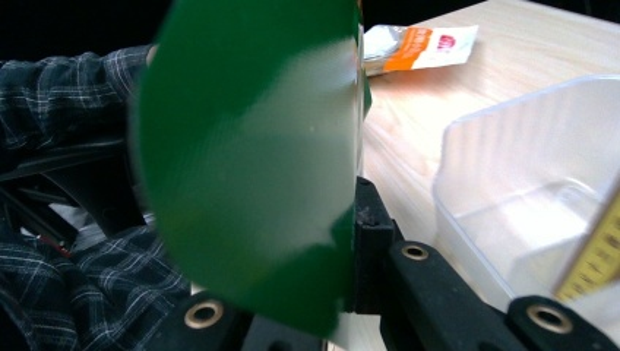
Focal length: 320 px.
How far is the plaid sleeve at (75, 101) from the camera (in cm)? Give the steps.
Real size ~ 8.7 cm
Opposite edges: (70, 57), (79, 134)
Size in pixels = sqrt((79 - 70)**2 + (134 - 57)**2) = 78 px
Depth = focal length * real size / size in pixels = 320 * 8.7 / 78 = 35.7 cm
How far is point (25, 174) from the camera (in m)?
0.389
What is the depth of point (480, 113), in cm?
21.6
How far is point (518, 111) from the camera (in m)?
0.220
